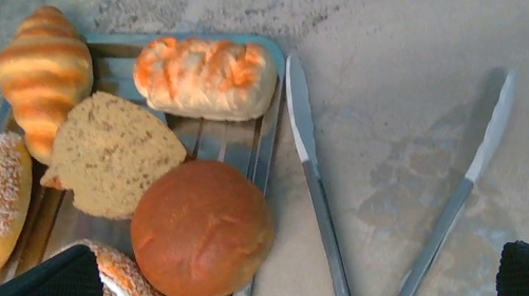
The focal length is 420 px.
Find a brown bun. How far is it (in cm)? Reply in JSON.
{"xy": [203, 233], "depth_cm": 24.9}
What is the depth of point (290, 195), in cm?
30.8
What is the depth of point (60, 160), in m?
0.323
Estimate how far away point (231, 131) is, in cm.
33.7
